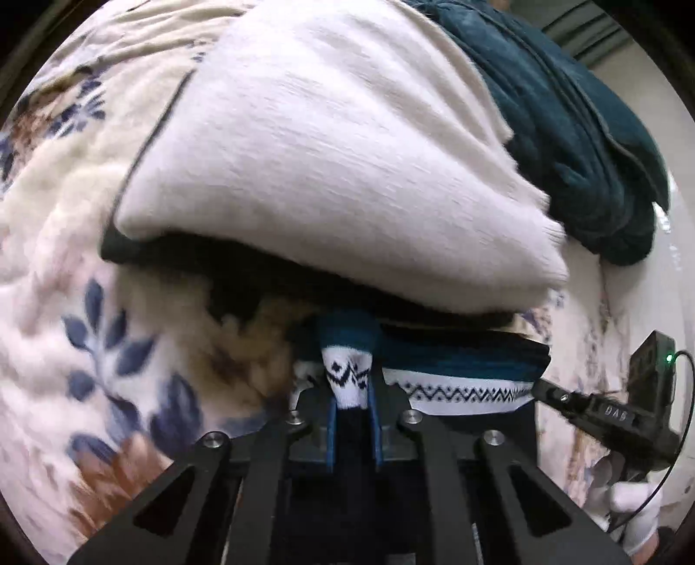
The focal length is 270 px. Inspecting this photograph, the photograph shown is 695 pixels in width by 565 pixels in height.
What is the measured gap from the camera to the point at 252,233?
7.5 centimetres

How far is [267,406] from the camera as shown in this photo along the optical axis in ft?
0.383

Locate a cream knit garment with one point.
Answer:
[330, 165]

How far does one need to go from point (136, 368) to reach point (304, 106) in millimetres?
133

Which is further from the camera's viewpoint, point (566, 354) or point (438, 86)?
point (566, 354)

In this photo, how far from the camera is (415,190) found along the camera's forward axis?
0.269 feet

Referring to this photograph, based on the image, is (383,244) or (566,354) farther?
(566,354)

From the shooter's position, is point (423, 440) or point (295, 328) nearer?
point (423, 440)

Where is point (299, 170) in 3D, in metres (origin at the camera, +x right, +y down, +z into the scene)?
(-0.014, -0.034, 0.067)

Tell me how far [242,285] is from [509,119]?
1.273 ft

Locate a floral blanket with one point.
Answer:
(87, 244)

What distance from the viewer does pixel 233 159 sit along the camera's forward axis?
0.061 meters

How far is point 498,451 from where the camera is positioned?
0.058 meters

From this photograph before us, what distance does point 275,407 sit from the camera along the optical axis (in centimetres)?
11.8

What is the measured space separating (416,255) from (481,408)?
4.93 inches

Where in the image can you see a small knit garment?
[469, 387]

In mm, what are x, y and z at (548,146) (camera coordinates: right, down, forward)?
(273, -202, 247)

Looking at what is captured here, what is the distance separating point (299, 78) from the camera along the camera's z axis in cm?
6.8

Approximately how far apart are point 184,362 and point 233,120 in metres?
0.106

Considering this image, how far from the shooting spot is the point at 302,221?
7.4 cm
